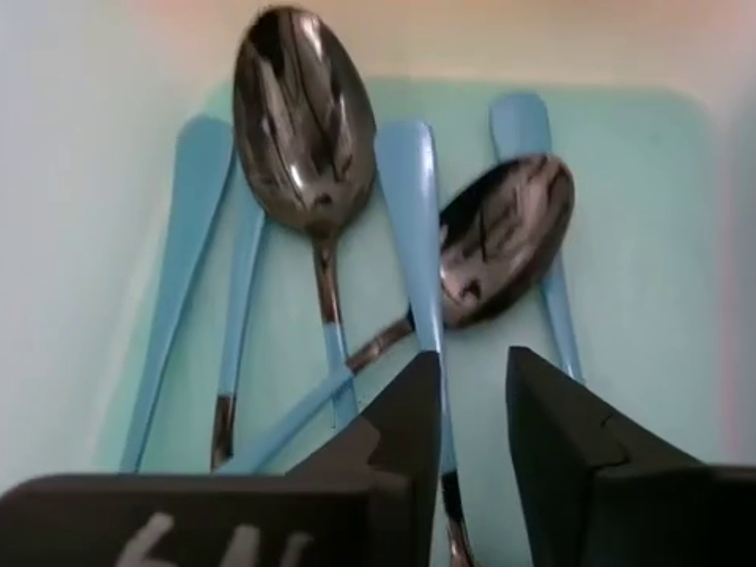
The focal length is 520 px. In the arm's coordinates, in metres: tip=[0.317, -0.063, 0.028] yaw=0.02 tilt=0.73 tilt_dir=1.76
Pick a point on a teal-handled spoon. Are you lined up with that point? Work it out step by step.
Teal-handled spoon: pixel (207, 134)
Spot straight below the gripper: (475, 395)
Gap right in the image: about -0.084 m
Gap up in the image: about 0.084 m
Image right, in the arm's axes = (cos(yaw), sin(yaw)) = (cos(0.02), sin(0.02)) = (1.000, 0.020)
Image up, in the arm's axes = (-sin(yaw), cos(yaw)) = (-0.020, 1.000)
Move = gap right * image right + gap up * image up = -0.084 * (1.000, 0.020) + 0.084 * (-0.020, 1.000) = (-0.086, 0.082) m
Target = tip + move = (0.317, -0.063) + (-0.086, 0.082) = (0.231, 0.019) m
Length of the move = sqrt((-0.086)^2 + 0.082^2) = 0.119 m
Lined up (within 0.02 m)? 0.119 >= 0.02, so no
